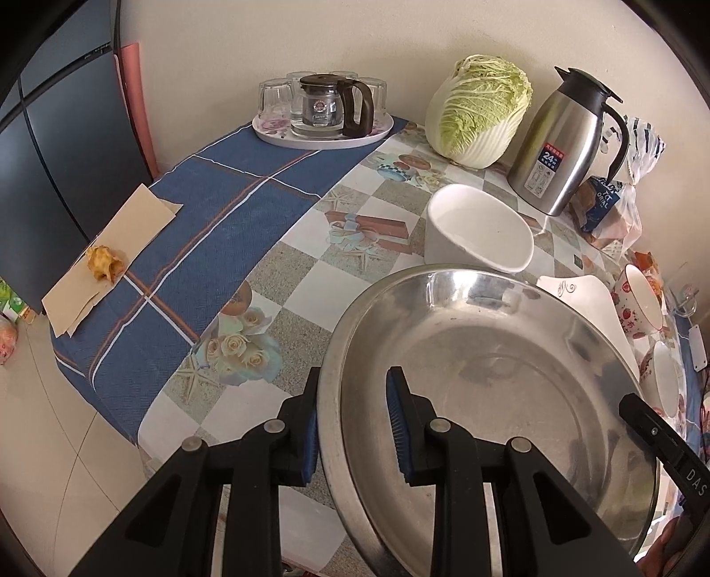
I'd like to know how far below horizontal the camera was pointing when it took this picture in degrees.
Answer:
55
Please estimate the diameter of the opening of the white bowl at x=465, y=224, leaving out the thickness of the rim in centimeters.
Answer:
10.7
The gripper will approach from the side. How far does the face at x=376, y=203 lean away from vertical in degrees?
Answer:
90
